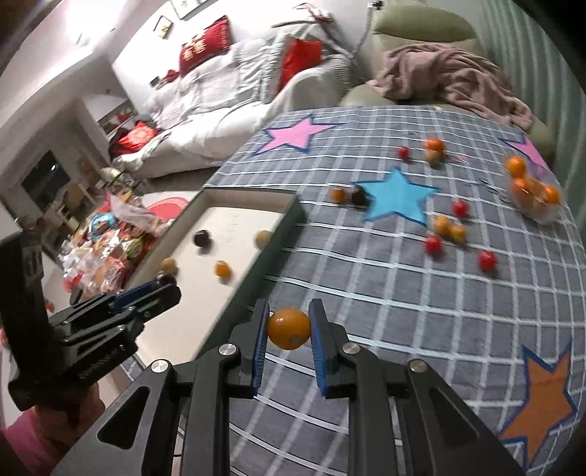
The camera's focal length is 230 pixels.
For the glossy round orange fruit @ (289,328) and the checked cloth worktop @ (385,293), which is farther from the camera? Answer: checked cloth worktop
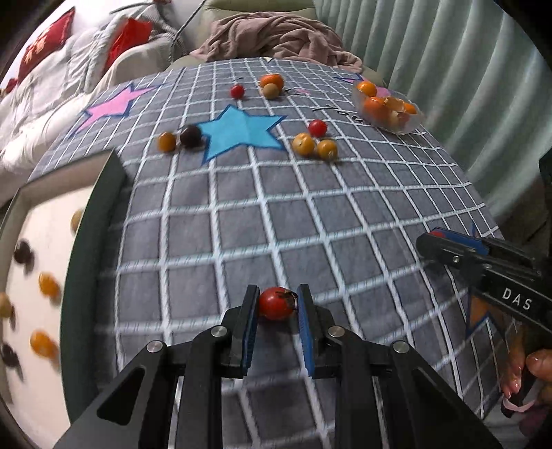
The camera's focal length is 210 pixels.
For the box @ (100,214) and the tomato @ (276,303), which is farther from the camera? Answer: box
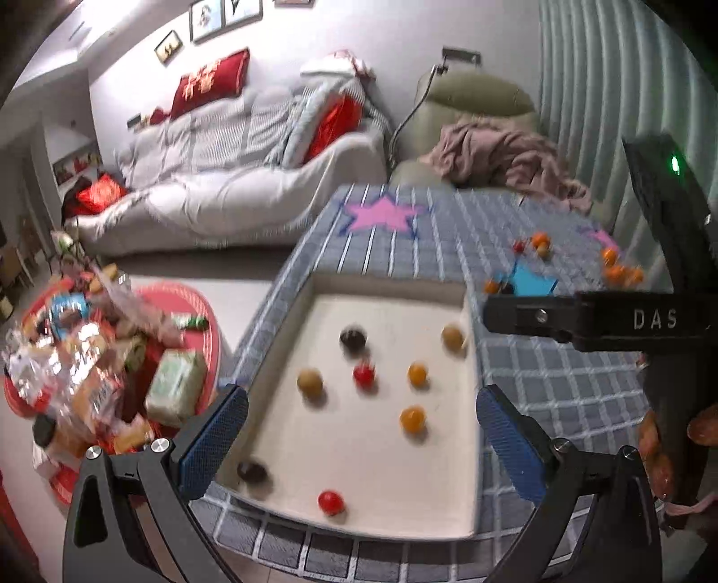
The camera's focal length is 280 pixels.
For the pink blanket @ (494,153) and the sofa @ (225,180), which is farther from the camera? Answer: sofa
